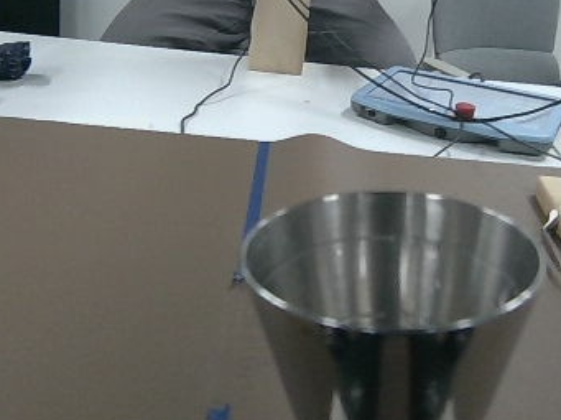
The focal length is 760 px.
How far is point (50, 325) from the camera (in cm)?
41.8
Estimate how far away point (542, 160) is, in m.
1.029
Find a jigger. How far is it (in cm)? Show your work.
Pixel: (415, 378)
Opposite edges: (272, 350), (512, 350)
Size in the image = 512 - 272 = 240 px
Physical size ≈ 5.9 cm
Depth = focal length × physical size / size in the image = 760 × 5.9 / 240 = 18.7 cm
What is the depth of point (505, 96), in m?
1.196
